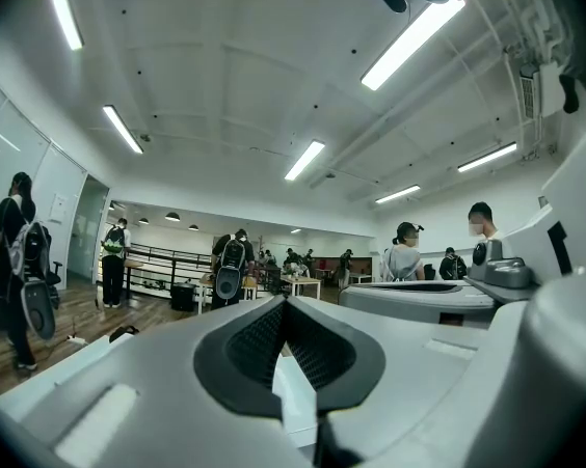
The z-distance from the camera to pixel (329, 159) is 333.7 centimeters.
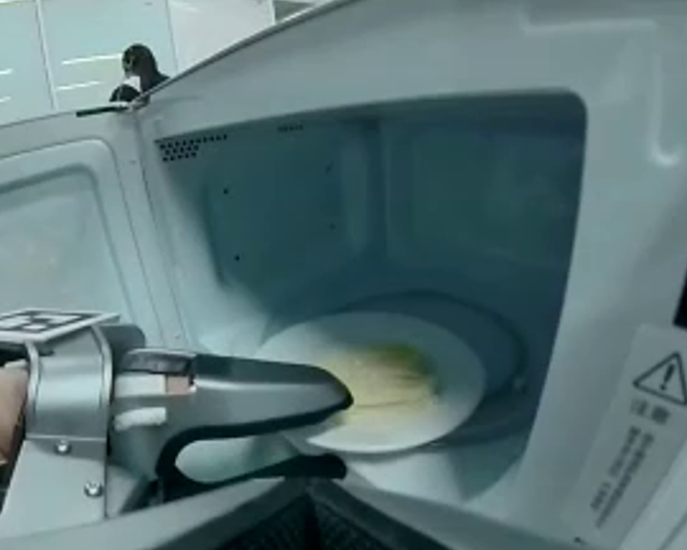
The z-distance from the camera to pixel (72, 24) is 231.1 centimeters.
